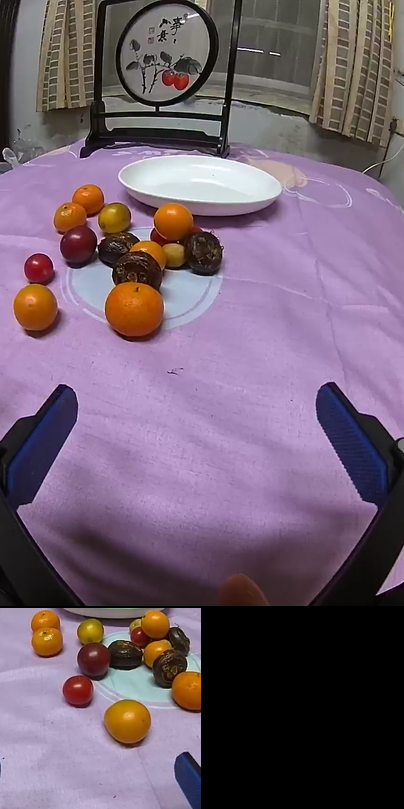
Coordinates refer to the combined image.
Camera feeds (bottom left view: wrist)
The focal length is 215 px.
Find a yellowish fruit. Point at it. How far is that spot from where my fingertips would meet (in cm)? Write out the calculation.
Where the fingertips would meet: pixel (85, 748), depth ≈ 13.1 cm
Yellowish fruit: pixel (90, 630), depth ≈ 28.2 cm
Forward = object depth − fingertip depth = 28.2 − 13.1 = 15.1 cm
Right of the fingertips ≈ 0.6 cm
Down from the fingertips ≈ -11.8 cm
Total distance = √(forward² + right² + down²) = √(15.1² + 0.6² + (-11.8)²) = 19.2 cm
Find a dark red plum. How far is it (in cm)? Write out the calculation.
Location: (93, 660)
Edge pixels: (93, 643), (93, 679)
Size in pixels = 679 − 643 = 36 px
True size ≈ 4.1 cm
Distance = focal length × true size / size in pixels = 215 × 4.1 / 36 = 24.5 cm
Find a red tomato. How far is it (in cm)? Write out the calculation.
Location: (78, 691)
Edge pixels: (62, 692), (93, 692)
Size in pixels = 93 − 62 = 31 px
True size ≈ 3.0 cm
Distance = focal length × true size / size in pixels = 215 × 3.0 / 31 = 20.8 cm
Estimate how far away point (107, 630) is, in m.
0.330
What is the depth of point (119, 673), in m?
0.255
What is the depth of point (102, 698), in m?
0.225
